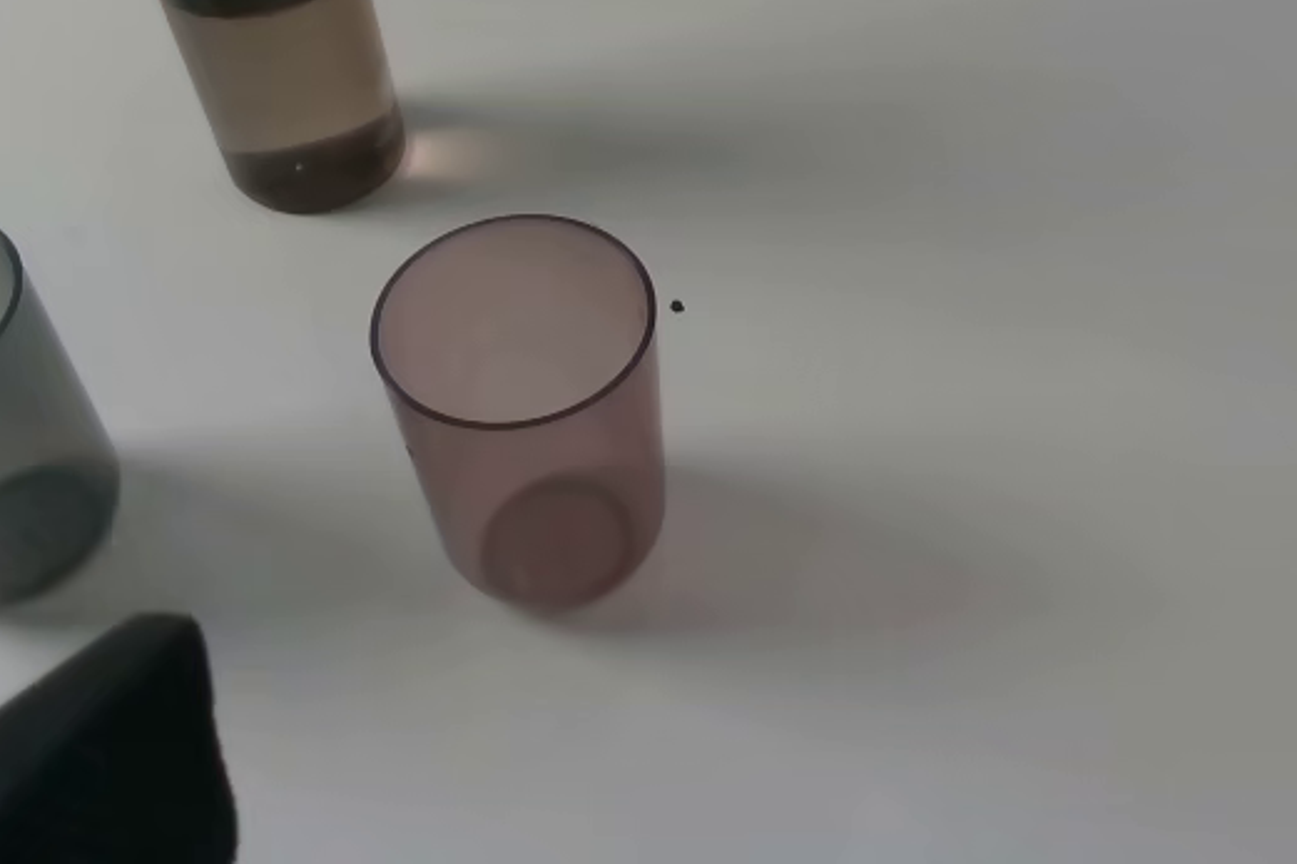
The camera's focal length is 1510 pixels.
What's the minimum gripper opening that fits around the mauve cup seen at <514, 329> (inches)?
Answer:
2.5
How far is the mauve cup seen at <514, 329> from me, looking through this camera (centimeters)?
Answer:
39.7
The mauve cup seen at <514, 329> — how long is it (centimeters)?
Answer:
10.5
